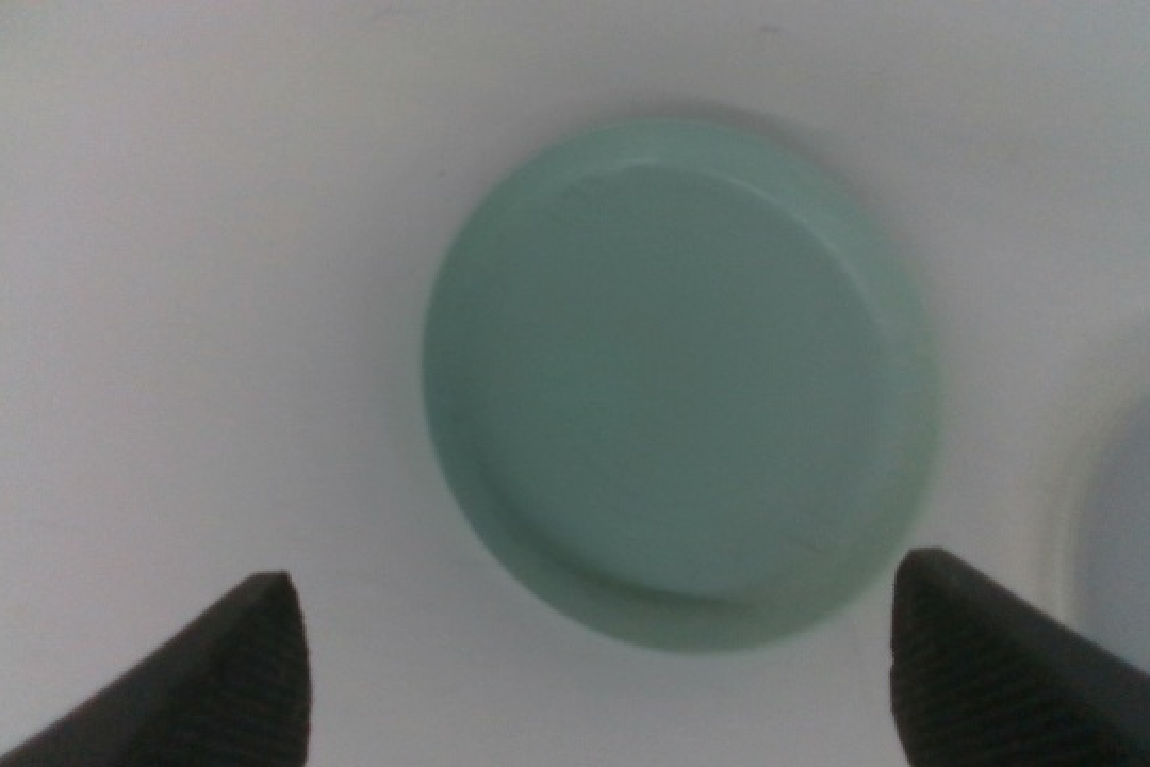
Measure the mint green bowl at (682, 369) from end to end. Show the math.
Actual size ≈ 20.0 cm
Edge pixels: (680, 122), (680, 648)
Size in the image = 648 - 122 = 526 px
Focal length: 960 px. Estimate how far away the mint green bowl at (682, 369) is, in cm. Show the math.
Distance = focal length × actual size / size in the image = 960 × 20.0 / 526 = 36.5 cm
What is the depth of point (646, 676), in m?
0.329
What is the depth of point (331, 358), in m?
0.332
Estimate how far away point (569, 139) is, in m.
0.370
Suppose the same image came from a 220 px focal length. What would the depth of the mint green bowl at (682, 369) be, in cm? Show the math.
Distance = focal length × actual size / size in the image = 220 × 20.0 / 526 = 8.4 cm
